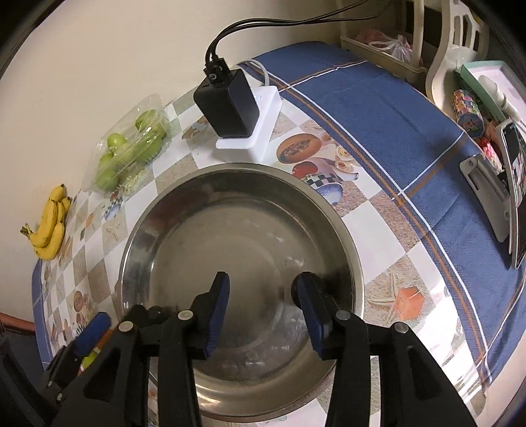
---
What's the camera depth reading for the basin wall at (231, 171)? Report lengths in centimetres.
17.9 centimeters.
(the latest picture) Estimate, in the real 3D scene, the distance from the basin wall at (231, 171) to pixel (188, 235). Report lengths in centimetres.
8.2 centimeters.
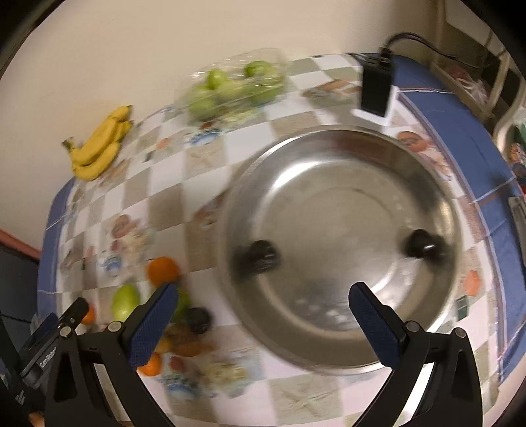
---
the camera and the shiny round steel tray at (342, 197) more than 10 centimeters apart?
Yes.
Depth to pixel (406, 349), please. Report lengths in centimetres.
4.9 centimeters.
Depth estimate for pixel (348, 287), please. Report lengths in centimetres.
16.5 centimeters.
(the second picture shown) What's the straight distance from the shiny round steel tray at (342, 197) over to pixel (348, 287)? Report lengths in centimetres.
9.0 centimeters.
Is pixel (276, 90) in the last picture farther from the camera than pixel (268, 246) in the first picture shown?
Yes.
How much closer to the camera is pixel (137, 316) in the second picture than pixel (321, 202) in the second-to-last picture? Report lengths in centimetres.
7.8 centimeters.
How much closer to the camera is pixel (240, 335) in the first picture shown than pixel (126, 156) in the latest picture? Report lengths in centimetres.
17.3 centimeters.
